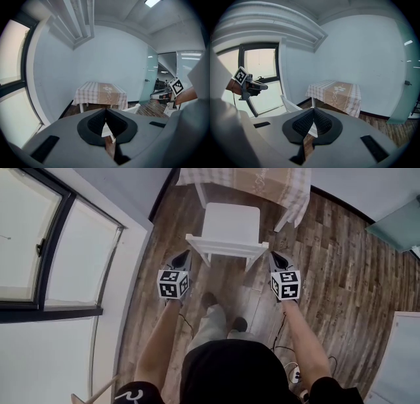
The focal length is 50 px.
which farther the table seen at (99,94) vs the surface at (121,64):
The surface at (121,64).
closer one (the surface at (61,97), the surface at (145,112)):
The surface at (61,97).
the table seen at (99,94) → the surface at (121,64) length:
112.2 centimetres.
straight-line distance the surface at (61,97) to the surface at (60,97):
4.4 centimetres.
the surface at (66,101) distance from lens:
100.3 centimetres.
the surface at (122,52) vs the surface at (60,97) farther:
The surface at (122,52).
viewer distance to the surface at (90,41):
107.7 centimetres.
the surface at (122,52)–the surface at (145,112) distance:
206.2 centimetres.
